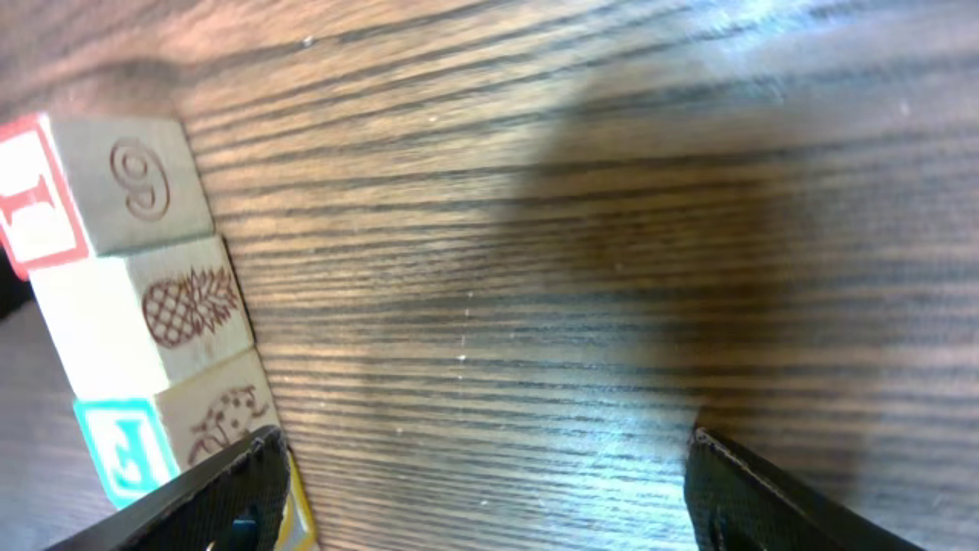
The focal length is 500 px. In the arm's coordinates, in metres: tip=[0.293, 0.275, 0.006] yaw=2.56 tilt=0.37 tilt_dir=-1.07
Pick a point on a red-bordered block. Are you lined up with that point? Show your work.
Red-bordered block: pixel (42, 236)
Where the gripper would land: (509, 412)
Offset right in the picture ≈ -0.097 m
Offset up in the picture ≈ 0.038 m
Picture right, in the arm's axes = (cos(yaw), sin(yaw)) = (cos(2.56), sin(2.56)) = (-0.836, 0.549)
Picture up, in the arm's axes = (-sin(yaw), cos(yaw)) = (-0.549, -0.836)
Move = offset right · picture right + offset up · picture up = -0.097 · (-0.836, 0.549) + 0.038 · (-0.549, -0.836) = (0.060, -0.085) m
New position = tip + move = (0.293, 0.275) + (0.060, -0.085) = (0.353, 0.190) m
Distance to move = √(0.060² + (-0.085)²) = 0.104 m
Lined up (within 0.02 m)? 0.104 ≥ 0.02, so no
